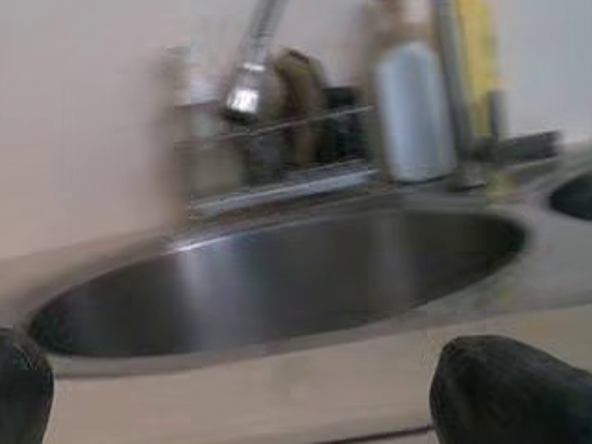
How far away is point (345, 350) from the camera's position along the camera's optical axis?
1.074 ft

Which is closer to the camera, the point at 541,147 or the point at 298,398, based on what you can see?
the point at 298,398

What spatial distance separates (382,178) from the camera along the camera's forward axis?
0.769 metres

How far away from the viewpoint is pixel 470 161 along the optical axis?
704 mm

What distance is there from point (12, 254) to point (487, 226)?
516mm

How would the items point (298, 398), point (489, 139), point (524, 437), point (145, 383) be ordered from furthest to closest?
point (489, 139)
point (145, 383)
point (298, 398)
point (524, 437)

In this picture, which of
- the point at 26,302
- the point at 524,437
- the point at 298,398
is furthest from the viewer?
the point at 26,302

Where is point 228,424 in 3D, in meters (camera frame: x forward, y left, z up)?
(0.269, 0.024, -0.074)

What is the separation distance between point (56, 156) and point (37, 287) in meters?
0.225

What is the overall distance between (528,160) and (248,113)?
340 mm

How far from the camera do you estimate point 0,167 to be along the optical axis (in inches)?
31.94

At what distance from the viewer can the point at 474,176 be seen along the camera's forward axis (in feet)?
2.323

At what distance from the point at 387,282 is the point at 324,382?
409 millimetres

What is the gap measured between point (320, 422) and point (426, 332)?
0.086 meters

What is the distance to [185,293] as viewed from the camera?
0.709 m

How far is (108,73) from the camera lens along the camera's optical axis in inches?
31.56

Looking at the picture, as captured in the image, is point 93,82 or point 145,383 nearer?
point 145,383

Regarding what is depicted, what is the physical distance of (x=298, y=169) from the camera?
76.1 centimetres

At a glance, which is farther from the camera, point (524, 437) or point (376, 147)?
point (376, 147)

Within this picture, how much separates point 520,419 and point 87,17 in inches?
31.08

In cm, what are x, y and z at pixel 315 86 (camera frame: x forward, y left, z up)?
(72.7, -1.6, 12.6)

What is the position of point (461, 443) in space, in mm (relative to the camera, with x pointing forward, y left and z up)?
(98, -21, -28)

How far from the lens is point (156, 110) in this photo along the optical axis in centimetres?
80.7
